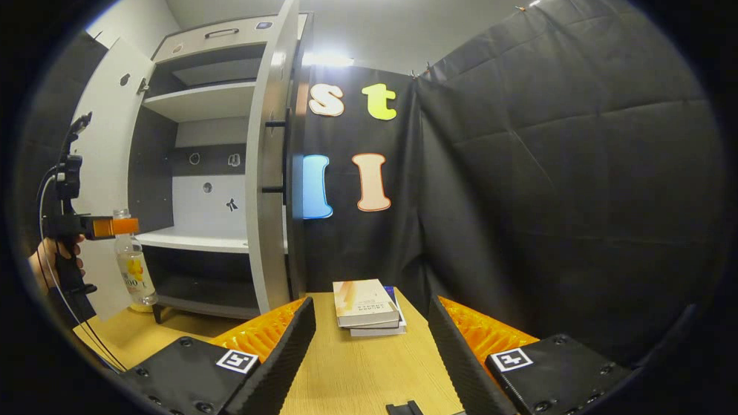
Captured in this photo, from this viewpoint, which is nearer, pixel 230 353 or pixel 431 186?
pixel 230 353

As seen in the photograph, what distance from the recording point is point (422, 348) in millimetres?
548

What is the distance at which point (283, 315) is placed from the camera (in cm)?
12.1

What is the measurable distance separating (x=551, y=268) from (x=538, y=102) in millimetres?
613

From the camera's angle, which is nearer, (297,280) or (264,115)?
(264,115)

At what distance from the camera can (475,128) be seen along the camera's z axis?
0.860m

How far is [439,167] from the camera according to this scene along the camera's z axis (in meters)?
1.090

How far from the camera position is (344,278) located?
1070 millimetres

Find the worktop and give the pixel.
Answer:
[356, 380]

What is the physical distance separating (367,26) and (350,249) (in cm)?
195.8

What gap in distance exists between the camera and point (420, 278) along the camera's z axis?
1.156m

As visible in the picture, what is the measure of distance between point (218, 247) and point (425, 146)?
108.9 centimetres

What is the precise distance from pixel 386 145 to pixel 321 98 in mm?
441

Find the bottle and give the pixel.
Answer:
(134, 273)

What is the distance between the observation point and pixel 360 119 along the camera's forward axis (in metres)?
1.148

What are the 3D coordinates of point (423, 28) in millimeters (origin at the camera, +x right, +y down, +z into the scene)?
(477, -1751, 1433)

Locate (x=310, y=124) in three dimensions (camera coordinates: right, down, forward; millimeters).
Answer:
(-279, -449, 1036)

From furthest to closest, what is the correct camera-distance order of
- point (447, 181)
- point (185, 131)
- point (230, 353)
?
point (447, 181), point (185, 131), point (230, 353)

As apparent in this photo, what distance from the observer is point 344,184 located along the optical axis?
1.081 meters
